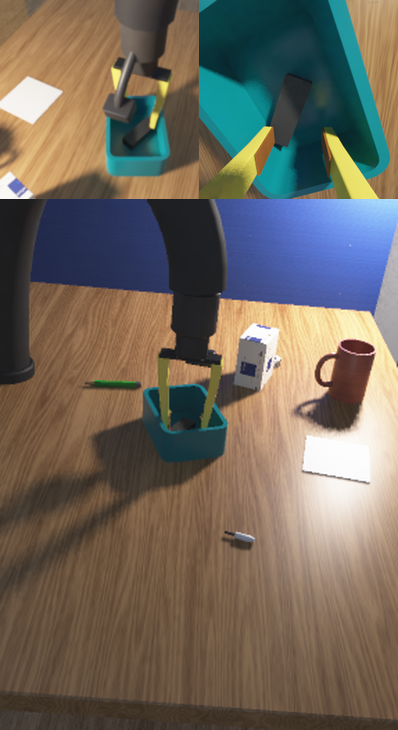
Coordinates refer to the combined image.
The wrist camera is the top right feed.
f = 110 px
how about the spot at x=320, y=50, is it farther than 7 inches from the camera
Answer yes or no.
no
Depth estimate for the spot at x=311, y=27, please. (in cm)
~8.9 centimetres
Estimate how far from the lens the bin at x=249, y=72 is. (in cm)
~10.6 centimetres
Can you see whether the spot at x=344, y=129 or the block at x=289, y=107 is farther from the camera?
the spot at x=344, y=129
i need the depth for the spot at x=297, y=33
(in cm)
~9.1 centimetres
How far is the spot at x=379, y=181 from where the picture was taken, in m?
~0.138 metres
